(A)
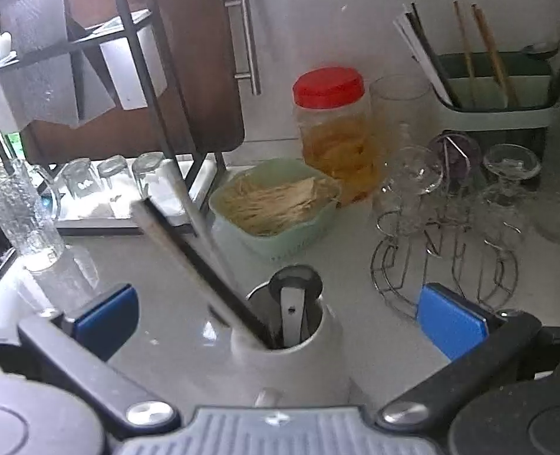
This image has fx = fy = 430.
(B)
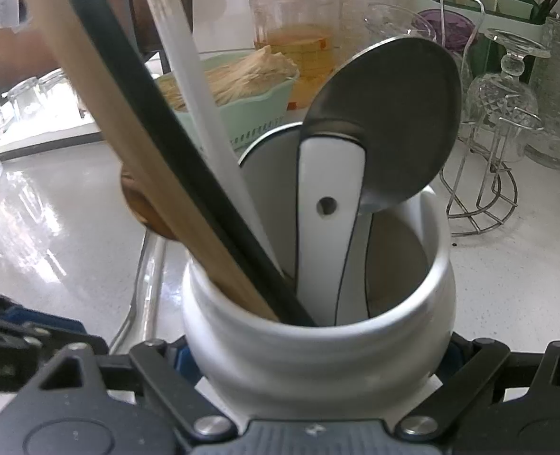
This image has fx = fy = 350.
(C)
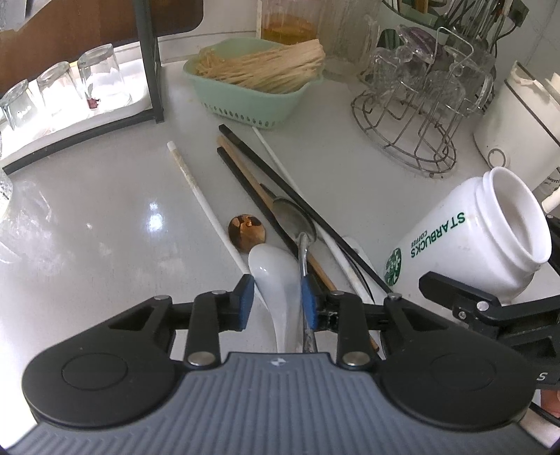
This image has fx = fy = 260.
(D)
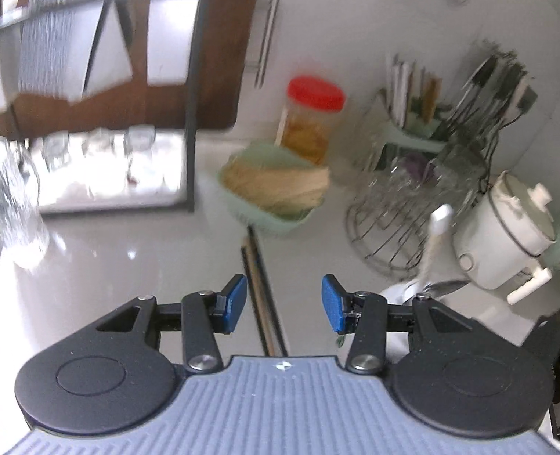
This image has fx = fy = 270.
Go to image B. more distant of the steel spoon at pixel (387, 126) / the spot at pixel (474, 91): the spot at pixel (474, 91)
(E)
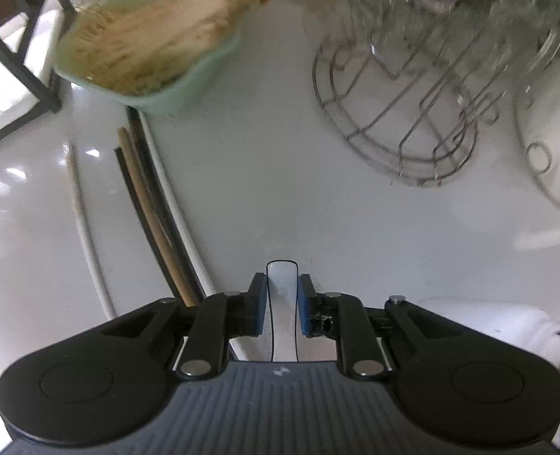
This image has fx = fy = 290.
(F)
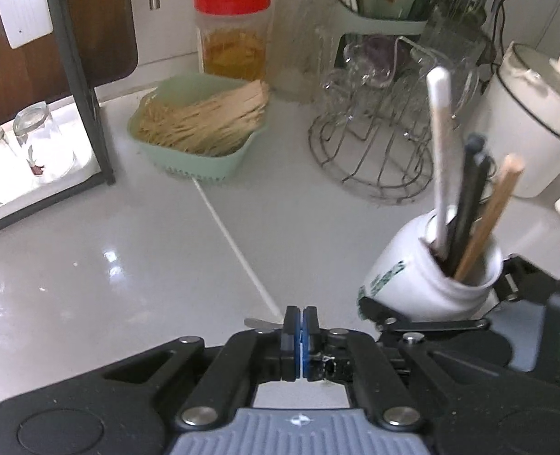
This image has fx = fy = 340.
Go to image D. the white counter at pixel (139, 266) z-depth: 31.7 cm
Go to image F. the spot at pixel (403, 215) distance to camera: 38.6 cm
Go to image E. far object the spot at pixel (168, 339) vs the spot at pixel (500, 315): the spot at pixel (500, 315)
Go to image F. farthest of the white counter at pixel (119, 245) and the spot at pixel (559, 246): the spot at pixel (559, 246)
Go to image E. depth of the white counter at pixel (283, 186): 21.3 cm
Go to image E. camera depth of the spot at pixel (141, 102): 15.1 cm
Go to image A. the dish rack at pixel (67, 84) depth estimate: 49.1 cm
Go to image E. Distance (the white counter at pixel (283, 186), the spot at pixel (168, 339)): 15.4 cm
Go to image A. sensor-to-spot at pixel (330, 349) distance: 30.7 cm
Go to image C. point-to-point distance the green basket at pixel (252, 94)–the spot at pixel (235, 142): 5.7 cm
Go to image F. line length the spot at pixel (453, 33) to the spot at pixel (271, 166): 32.2 cm
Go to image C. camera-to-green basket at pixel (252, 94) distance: 22.1 cm
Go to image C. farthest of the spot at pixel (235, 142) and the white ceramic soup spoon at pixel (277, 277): the spot at pixel (235, 142)
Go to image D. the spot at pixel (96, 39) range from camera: 17.9 cm
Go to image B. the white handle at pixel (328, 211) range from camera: 9.1 cm
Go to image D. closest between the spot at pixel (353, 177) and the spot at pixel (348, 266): the spot at pixel (348, 266)
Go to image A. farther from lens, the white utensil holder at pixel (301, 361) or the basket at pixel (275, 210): the basket
